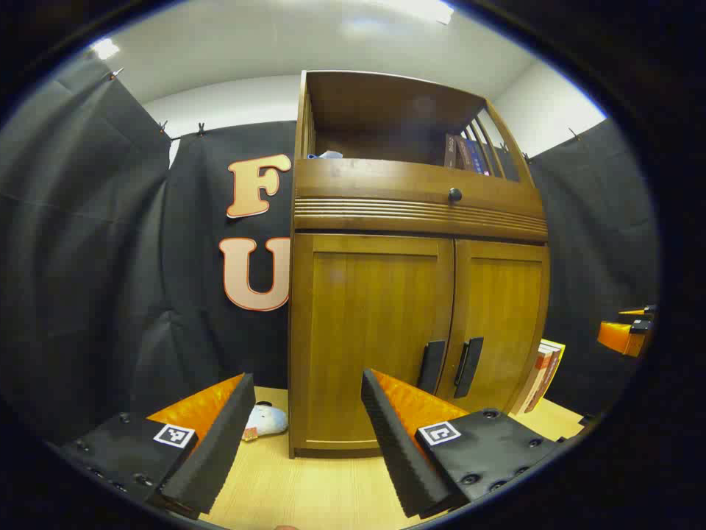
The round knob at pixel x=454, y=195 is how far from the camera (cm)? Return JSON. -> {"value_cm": 22.0}
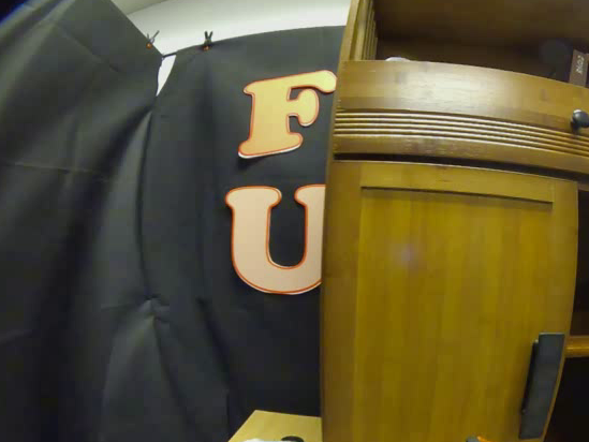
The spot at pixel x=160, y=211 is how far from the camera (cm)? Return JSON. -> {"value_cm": 56.4}
